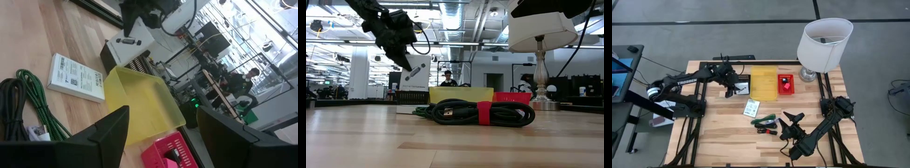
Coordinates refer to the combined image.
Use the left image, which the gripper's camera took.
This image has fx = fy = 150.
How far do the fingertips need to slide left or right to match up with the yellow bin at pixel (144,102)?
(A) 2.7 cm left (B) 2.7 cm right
(A)
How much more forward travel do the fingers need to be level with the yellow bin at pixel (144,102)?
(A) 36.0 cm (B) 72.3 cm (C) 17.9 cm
(A)
